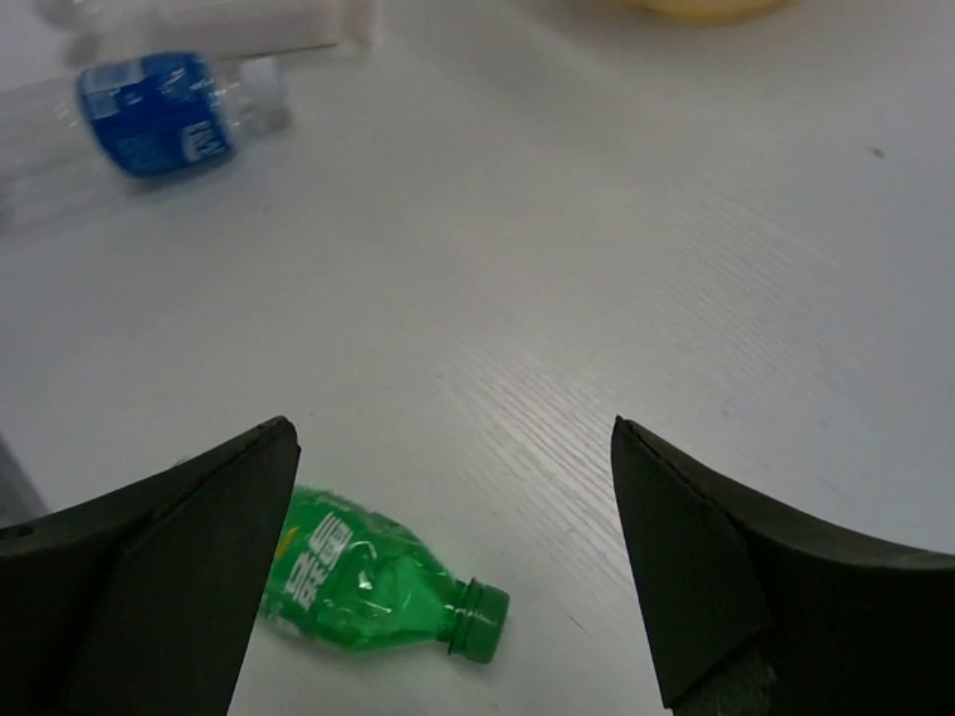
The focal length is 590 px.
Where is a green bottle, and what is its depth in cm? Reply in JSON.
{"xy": [357, 589], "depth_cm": 23.2}
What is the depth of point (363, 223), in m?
0.361
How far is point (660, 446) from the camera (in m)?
0.121
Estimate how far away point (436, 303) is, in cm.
33.6
